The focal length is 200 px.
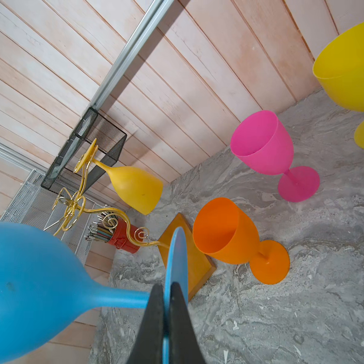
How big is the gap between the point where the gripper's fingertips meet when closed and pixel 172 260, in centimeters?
1.5

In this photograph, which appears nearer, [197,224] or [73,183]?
[197,224]

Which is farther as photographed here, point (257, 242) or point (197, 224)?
point (197, 224)

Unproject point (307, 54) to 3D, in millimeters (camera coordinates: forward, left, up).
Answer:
(474, -276, 267)

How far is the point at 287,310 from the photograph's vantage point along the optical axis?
1.119ft

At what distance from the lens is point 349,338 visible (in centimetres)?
28.3

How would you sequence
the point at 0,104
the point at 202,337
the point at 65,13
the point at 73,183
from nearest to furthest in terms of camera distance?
the point at 202,337 < the point at 65,13 < the point at 0,104 < the point at 73,183

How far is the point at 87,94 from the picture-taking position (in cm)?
58.4

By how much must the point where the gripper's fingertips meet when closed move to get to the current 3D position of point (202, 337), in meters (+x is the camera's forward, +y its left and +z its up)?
(-0.030, -0.016, 0.004)

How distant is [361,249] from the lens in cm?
31.4

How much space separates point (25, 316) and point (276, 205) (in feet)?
1.421

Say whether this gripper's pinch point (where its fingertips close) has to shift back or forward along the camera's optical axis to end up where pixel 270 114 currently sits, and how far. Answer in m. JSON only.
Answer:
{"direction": "forward", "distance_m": 0.238}

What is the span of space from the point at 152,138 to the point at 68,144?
28.0cm

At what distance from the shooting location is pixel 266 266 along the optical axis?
1.289ft

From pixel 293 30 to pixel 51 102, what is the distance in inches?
26.51

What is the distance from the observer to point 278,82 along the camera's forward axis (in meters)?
0.522

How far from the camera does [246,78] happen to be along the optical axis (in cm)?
52.1

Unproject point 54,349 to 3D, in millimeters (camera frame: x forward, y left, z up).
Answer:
(667, 438, -539)

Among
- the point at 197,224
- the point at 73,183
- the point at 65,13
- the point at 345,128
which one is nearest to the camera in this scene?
the point at 197,224

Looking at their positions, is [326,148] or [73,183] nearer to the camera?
[326,148]

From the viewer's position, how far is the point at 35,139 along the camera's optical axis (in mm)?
722

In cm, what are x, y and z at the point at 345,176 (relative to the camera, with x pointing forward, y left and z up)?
(37.3, -27.7, 1.0)

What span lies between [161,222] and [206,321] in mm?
345

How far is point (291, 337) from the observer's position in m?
0.322

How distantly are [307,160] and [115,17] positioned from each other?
508mm

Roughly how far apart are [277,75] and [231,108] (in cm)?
12.7

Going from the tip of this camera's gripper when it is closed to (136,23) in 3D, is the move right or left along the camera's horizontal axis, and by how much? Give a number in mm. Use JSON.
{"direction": "left", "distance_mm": 97}
